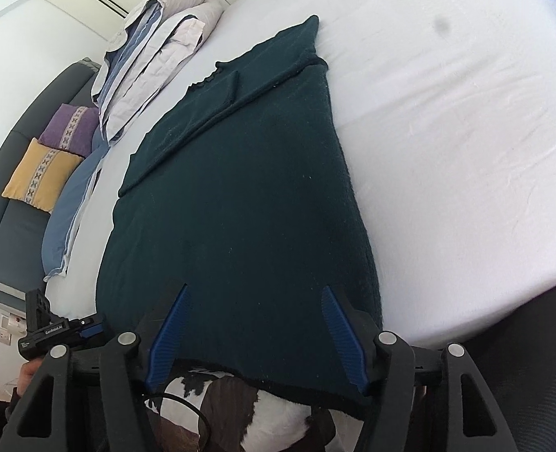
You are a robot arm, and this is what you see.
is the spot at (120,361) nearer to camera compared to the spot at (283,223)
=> Yep
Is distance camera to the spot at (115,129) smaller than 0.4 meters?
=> Nope
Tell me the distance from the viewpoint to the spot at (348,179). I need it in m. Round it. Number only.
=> 0.18
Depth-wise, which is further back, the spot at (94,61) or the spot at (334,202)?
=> spot at (94,61)
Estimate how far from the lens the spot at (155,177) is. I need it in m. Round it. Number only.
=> 0.39
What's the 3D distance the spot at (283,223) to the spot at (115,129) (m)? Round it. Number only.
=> 1.11
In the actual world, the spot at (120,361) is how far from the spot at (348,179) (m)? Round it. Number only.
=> 0.17
